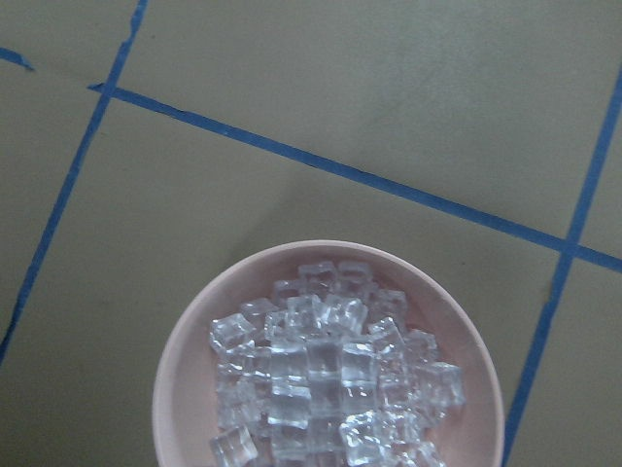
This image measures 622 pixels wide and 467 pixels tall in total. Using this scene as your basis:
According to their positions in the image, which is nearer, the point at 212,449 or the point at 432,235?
the point at 212,449

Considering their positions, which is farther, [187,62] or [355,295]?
[187,62]

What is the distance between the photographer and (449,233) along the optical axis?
360 millimetres

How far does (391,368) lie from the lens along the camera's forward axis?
0.302m

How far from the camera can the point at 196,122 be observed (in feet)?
1.265

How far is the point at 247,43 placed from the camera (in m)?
0.389

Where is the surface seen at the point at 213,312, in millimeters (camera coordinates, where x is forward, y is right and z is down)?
(302, -66, 54)

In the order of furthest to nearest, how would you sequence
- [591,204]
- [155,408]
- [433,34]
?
1. [433,34]
2. [591,204]
3. [155,408]

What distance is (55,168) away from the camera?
391mm

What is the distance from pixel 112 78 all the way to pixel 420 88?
0.877 feet

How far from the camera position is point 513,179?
1.182 feet

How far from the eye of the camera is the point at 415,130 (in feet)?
1.215

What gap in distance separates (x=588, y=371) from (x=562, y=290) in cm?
6.4

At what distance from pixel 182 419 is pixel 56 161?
9.86 inches

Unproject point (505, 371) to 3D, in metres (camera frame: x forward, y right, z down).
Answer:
(0.347, 0.150, 0.107)

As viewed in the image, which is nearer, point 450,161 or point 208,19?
point 450,161

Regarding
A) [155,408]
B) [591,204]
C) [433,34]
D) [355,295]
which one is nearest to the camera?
[155,408]

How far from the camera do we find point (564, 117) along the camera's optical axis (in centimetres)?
36.2

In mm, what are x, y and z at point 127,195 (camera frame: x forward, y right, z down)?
(384, -158, -32)

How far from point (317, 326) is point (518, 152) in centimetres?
21.6

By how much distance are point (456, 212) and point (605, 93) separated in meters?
0.154

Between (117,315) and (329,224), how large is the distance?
0.633ft

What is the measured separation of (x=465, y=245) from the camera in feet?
1.176
